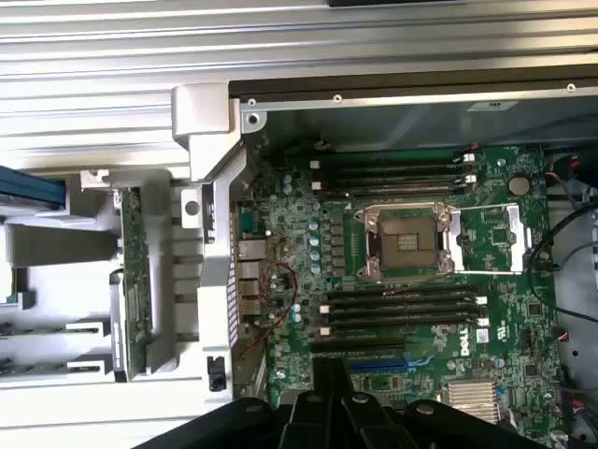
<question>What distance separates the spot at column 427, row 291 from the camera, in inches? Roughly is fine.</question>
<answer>14 inches</answer>
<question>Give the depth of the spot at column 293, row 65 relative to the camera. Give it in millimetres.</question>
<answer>386 millimetres</answer>
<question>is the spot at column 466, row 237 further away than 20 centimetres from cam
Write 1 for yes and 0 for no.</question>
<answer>1</answer>
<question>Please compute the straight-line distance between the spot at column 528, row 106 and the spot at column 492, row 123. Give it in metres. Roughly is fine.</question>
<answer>0.04 metres</answer>
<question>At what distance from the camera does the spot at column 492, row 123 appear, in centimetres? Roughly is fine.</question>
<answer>30 centimetres</answer>
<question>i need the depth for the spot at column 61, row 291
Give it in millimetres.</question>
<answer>371 millimetres</answer>
